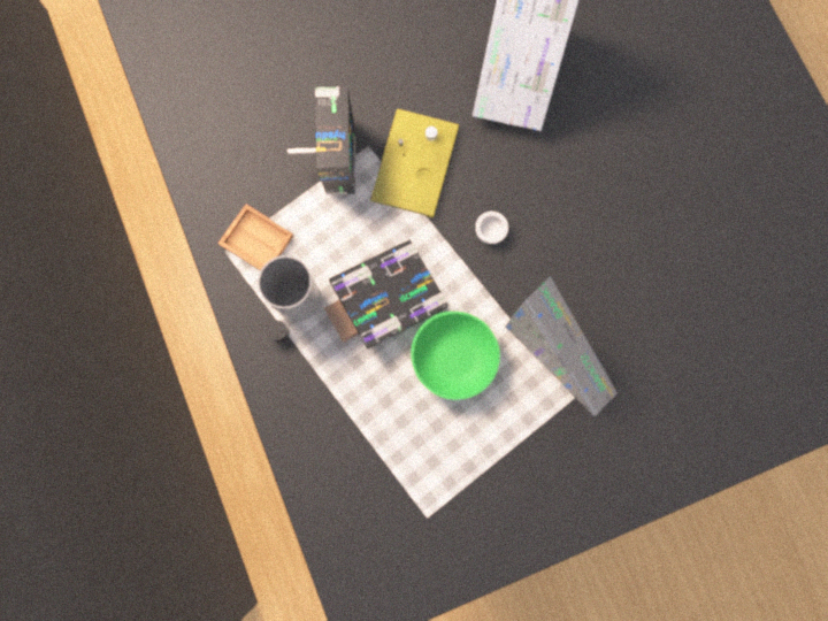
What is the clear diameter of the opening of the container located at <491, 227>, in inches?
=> 1.2
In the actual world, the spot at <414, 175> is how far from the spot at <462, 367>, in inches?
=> 10.0
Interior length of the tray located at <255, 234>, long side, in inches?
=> 2.5
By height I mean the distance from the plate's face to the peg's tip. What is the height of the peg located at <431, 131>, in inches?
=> 0.5
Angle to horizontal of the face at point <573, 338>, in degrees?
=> 45
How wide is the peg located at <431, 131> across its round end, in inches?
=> 0.6
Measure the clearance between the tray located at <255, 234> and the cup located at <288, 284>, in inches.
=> 0.8
